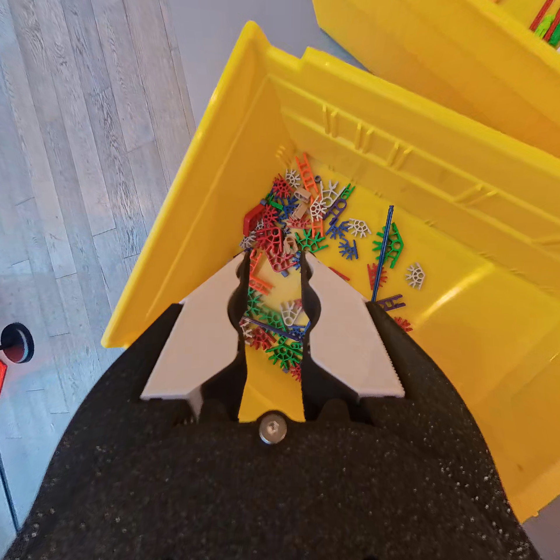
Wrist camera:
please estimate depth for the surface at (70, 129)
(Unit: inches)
45.2 in
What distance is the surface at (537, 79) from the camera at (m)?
0.097 m
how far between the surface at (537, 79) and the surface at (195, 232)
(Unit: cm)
18.9 cm
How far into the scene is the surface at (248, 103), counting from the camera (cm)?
14.2 cm
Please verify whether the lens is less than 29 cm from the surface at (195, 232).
Yes
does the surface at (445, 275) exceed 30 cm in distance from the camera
No
